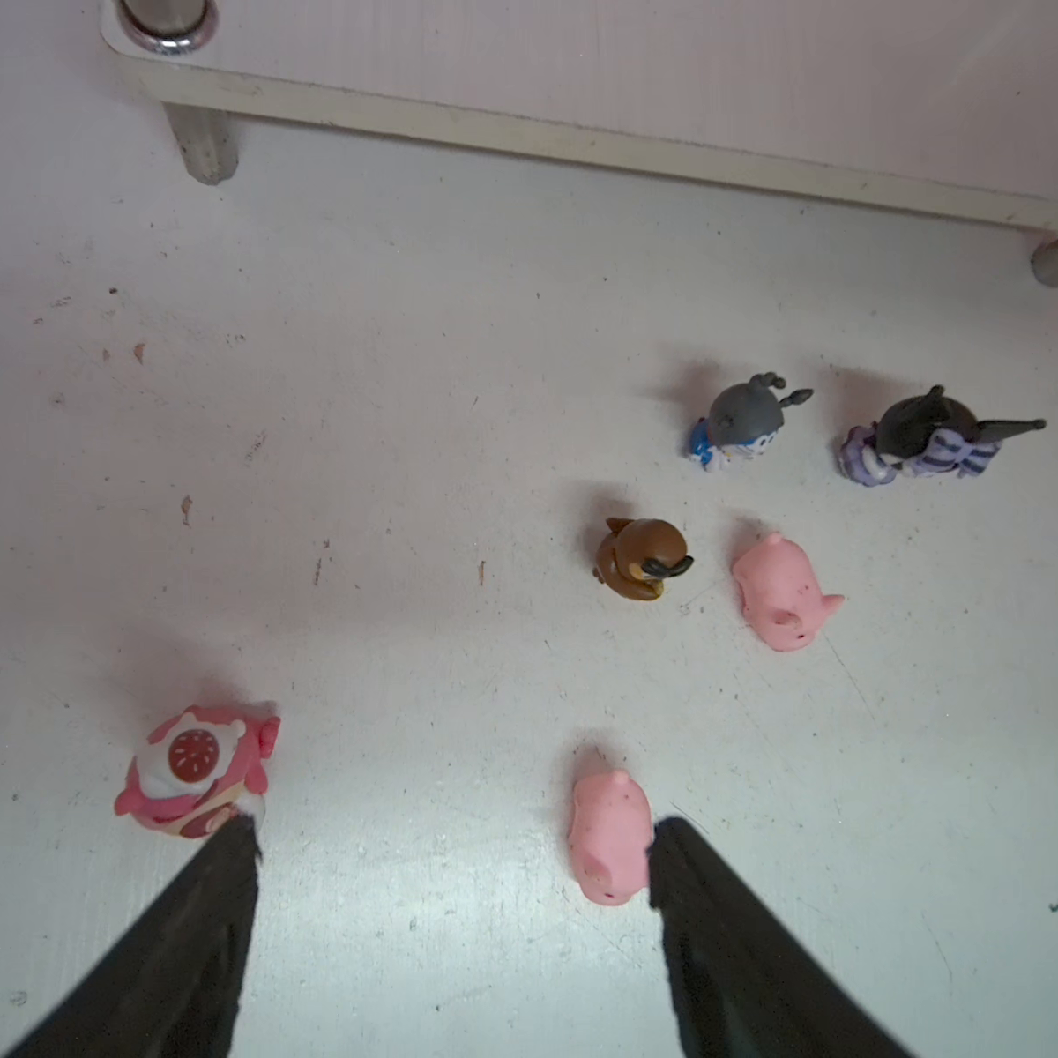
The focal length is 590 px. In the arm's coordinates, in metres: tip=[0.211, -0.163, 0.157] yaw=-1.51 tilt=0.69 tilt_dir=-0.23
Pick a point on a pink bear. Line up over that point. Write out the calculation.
Pink bear: at (195, 769)
Spot straight below the gripper: (369, 728)
Gap right in the image ~ -0.054 m
Gap up in the image ~ -0.002 m
Image right, in the arm's axes = (cos(yaw), sin(yaw)) = (cos(-1.51), sin(-1.51)) = (0.061, -0.998)
Image up, in the arm's axes = (-sin(yaw), cos(yaw)) = (0.998, 0.061)
Move = gap right * image right + gap up * image up = -0.054 * (0.061, -0.998) + (-0.002) * (0.998, 0.061) = (-0.005, 0.054) m
Target = tip + move = (0.211, -0.163) + (-0.005, 0.054) = (0.206, -0.109) m
Length of the move = sqrt((-0.005)**2 + 0.054**2) = 0.054 m
Lined up already (within 0.02 m)? 0.054 >= 0.02, so no
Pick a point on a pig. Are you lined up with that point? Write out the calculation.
Pig: at (608, 849)
Spot straight below the gripper: (369, 728)
Gap right in the image ~ 0.087 m
Gap up in the image ~ -0.040 m
Image right, in the arm's axes = (cos(yaw), sin(yaw)) = (cos(-1.51), sin(-1.51)) = (0.061, -0.998)
Image up, in the arm's axes = (-sin(yaw), cos(yaw)) = (0.998, 0.061)
Move = gap right * image right + gap up * image up = 0.087 * (0.061, -0.998) + (-0.040) * (0.998, 0.061) = (-0.035, -0.089) m
Target = tip + move = (0.211, -0.163) + (-0.035, -0.089) = (0.176, -0.252) m
Length of the move = sqrt((-0.035)**2 + (-0.089)**2) = 0.096 m
Lined up (within 0.02 m)? 0.096 >= 0.02, so no
